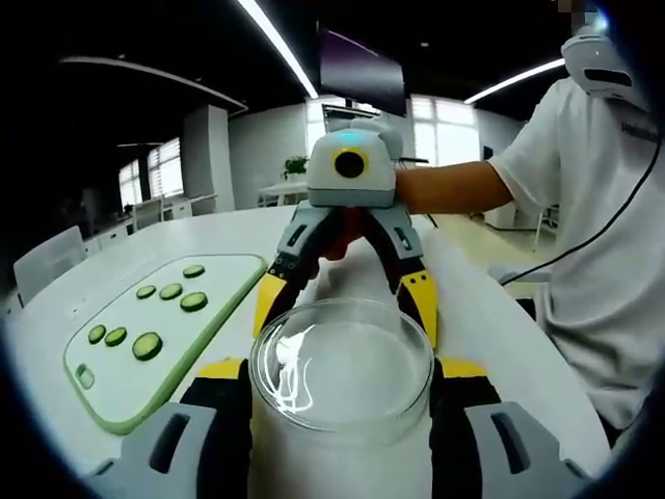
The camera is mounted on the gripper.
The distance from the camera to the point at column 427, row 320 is 13 cm.
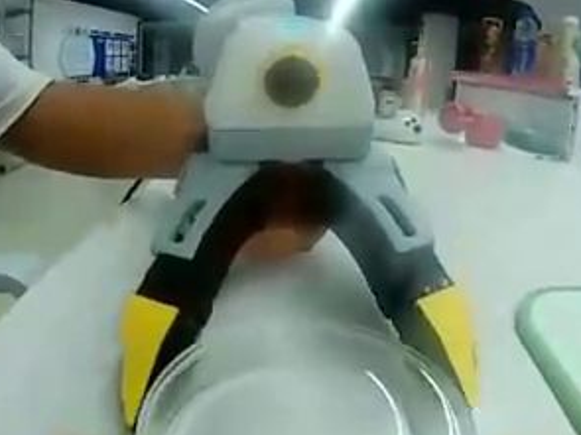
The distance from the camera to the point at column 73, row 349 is 16 cm.
